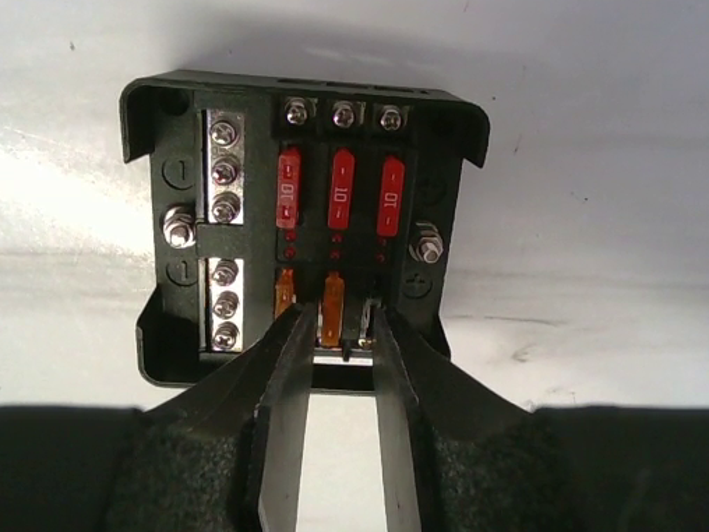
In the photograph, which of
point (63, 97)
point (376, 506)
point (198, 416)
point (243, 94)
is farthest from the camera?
point (376, 506)

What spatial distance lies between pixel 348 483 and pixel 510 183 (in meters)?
0.131

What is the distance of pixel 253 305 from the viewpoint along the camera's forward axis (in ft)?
0.507

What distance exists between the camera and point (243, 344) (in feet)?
0.523

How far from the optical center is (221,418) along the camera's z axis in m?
0.073

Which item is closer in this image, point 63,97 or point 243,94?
point 243,94

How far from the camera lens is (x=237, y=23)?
148 millimetres

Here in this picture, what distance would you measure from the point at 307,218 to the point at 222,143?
0.095 ft

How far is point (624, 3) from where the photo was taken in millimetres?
150

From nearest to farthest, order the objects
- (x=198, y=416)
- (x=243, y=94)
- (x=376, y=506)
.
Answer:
(x=198, y=416) < (x=243, y=94) < (x=376, y=506)

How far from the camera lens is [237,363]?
0.100 metres

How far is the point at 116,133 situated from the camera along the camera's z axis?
0.158 metres

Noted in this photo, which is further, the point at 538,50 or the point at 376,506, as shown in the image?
the point at 376,506

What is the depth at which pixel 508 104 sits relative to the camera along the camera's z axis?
0.160m

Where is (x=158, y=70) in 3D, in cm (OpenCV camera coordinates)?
(-5.5, -5.5, 15.2)

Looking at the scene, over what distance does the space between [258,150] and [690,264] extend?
0.149m

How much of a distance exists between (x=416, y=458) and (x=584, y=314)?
14.9cm

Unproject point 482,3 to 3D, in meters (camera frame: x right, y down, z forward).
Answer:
(0.035, -0.072, 0.149)

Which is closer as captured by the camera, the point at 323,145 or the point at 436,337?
the point at 323,145

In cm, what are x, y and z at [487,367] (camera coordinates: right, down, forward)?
(4.8, 3.7, 19.8)

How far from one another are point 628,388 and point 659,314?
0.032m

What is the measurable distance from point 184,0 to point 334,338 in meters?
0.101

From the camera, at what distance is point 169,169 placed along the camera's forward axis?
0.144m
